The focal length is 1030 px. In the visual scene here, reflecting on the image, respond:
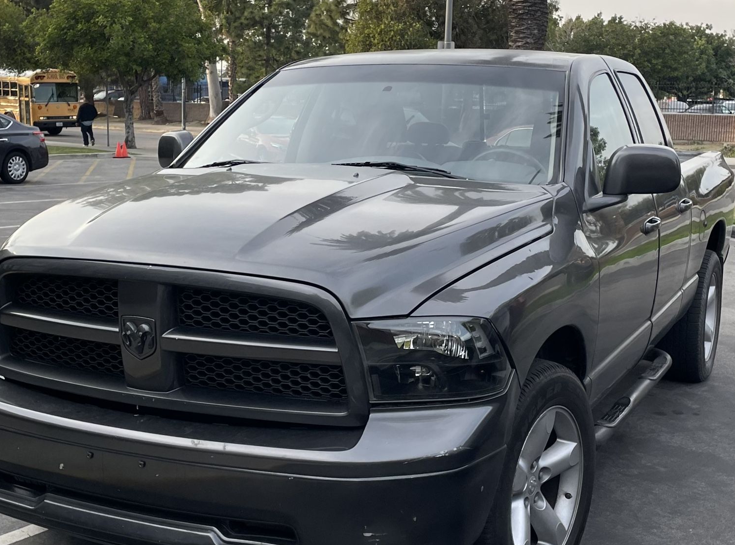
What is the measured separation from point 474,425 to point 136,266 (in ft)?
3.50

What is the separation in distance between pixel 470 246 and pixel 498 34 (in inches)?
1899

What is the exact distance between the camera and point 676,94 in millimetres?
55080

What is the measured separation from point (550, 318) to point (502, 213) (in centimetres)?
40

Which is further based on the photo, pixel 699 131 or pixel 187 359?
pixel 699 131

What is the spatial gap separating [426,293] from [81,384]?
1.09 meters

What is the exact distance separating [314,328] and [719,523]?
2354mm

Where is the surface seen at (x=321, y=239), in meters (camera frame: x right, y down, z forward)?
(-0.14, -0.10, 3.08)

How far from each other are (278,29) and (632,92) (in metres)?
56.3

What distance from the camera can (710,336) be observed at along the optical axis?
6739mm

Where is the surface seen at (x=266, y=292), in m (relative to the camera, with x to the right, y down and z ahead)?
(-0.28, 0.05, 2.84)

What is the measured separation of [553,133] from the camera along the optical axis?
424cm

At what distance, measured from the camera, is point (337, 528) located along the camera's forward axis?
2.77 meters

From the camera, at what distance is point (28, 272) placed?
126 inches

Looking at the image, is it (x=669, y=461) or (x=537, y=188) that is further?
(x=669, y=461)

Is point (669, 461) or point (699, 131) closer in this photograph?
point (669, 461)

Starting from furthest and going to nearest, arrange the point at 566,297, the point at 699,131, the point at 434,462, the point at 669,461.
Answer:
the point at 699,131, the point at 669,461, the point at 566,297, the point at 434,462

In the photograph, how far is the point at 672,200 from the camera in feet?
17.2

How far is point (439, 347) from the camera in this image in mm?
2868

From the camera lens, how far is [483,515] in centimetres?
293

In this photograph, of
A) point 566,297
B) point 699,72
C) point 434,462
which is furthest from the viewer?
point 699,72

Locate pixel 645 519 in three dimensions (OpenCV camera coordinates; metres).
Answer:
(1.17, 1.04, 4.34)

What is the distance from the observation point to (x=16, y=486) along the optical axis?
3216mm
